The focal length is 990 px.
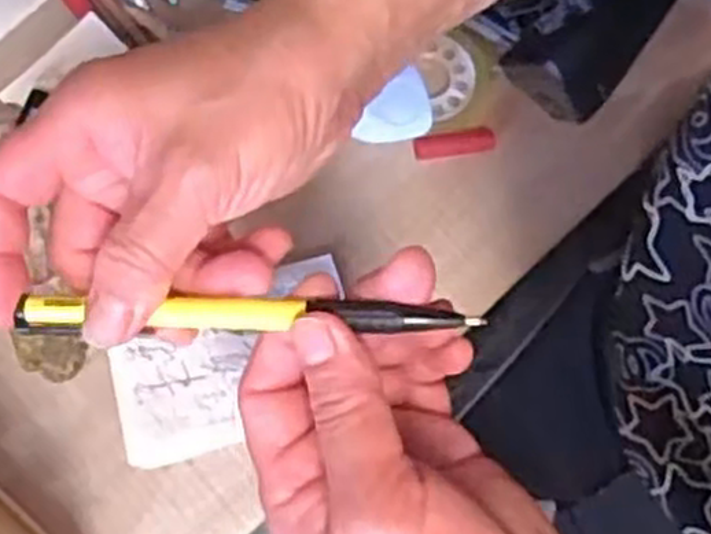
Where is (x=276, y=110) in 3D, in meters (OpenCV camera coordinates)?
(-0.022, -0.044, 0.274)

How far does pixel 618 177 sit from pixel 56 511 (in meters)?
0.30

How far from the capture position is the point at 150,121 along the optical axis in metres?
0.27

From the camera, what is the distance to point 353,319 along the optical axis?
290 mm

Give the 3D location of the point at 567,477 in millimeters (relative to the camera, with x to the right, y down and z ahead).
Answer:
(101, 100, 498)

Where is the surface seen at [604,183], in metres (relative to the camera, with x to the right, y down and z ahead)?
(0.118, -0.041, 0.479)

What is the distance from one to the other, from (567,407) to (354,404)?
9.89 inches

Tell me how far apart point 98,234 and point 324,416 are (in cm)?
8.9

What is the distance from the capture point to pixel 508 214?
0.48 metres

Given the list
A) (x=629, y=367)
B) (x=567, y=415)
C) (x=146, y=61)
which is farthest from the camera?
(x=567, y=415)

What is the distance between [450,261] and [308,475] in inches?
7.77

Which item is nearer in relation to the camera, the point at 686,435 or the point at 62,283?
the point at 62,283

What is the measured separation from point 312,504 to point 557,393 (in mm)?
246

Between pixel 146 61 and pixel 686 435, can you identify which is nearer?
pixel 146 61

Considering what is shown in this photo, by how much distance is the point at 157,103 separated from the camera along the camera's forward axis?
0.27m

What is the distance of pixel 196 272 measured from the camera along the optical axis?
0.970ft

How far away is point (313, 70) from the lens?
0.912ft

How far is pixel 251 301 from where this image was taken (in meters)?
0.29

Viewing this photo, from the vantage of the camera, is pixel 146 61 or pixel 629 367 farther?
pixel 629 367

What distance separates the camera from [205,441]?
430 millimetres

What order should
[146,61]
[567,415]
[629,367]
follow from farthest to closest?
[567,415]
[629,367]
[146,61]

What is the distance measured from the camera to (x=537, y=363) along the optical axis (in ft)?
1.67

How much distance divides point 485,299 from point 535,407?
74mm
